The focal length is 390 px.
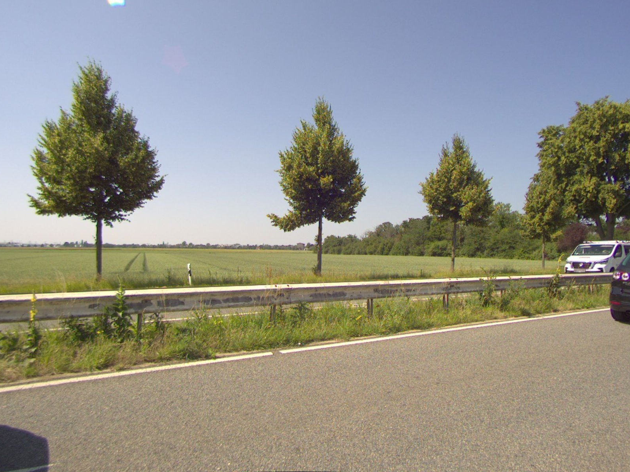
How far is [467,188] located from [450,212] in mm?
3140

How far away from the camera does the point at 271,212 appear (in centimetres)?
2330

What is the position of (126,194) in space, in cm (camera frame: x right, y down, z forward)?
(-912, -195, 1849)

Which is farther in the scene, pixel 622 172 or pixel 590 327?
pixel 622 172

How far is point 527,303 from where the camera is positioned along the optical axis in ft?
28.9

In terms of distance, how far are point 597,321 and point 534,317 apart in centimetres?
121

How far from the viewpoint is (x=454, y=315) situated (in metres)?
7.48

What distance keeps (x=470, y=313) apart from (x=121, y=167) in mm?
15965

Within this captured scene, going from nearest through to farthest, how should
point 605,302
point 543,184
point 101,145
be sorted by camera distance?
point 605,302
point 101,145
point 543,184

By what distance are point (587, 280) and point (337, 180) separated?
1582 centimetres

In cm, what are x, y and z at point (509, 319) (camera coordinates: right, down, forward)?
(375, 155, 762)

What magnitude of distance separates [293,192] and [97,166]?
10770 millimetres

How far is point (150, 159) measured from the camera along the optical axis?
18778 millimetres

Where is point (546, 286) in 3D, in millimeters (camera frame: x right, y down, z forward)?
(5842, 1225, 10029)

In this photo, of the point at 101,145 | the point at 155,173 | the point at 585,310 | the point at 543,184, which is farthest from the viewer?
the point at 543,184

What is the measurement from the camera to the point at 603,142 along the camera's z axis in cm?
4025

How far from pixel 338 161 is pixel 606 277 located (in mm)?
16616

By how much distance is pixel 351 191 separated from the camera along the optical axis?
74.2 ft

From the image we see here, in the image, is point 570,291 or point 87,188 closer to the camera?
point 570,291

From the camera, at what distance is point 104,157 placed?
1662 cm

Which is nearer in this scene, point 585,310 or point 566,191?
point 585,310

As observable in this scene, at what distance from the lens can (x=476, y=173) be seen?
30295 millimetres

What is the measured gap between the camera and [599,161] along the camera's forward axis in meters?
43.8
